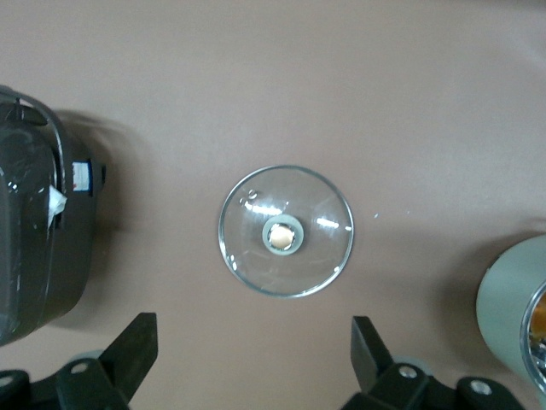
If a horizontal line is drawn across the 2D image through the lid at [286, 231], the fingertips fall below it.
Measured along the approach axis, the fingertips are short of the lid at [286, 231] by 380 mm.
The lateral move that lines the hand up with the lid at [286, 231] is 27 mm to the right.
